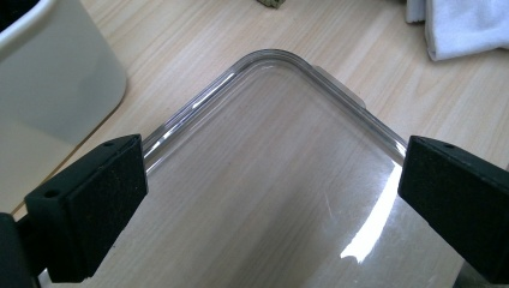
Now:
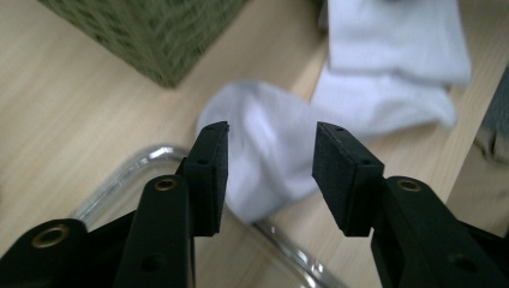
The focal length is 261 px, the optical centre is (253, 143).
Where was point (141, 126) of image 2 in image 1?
[248, 36]
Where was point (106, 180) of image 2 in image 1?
[220, 77]
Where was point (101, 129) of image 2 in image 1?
[213, 37]
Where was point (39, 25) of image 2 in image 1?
out of view
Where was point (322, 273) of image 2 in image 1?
hidden
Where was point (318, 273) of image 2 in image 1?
hidden
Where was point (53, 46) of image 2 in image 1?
out of view
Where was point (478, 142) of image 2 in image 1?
out of view
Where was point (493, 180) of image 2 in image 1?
out of view
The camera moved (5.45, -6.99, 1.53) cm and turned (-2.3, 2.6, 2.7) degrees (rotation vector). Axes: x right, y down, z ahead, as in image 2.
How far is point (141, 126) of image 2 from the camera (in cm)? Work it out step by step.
Match in image 1: (248, 36)
Lens distortion: small
With the camera's turn undone = (248, 36) rotated by (2.3, -2.6, -2.7) degrees = (231, 24)
Parallax in y = 24 − 126 = -102 px
Pixels from centre = 24 − 143 = -119 px
Depth = (focal length × move down − pixels from centre × move ahead) / parallax = (261 × (-6.99) − (-119) × 1.53) / (-102) = (-1824.39 − (-182.07)) / (-102) = -1642.32 / (-102) = 16.1 cm
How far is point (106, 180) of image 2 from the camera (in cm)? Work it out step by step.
Match in image 1: (220, 77)
Lens distortion: small
With the camera's turn undone = (220, 77) rotated by (2.3, -2.6, -2.7) degrees = (204, 67)
Parallax in y = 67 − 180 = -113 px
Pixels from centre = 67 − 143 = -76 px
Depth = (focal length × move down − pixels from centre × move ahead) / parallax = (261 × (-6.99) − (-76) × 1.53) / (-113) = (-1824.39 − (-116.28)) / (-113) = -1708.11 / (-113) = 15.1 cm
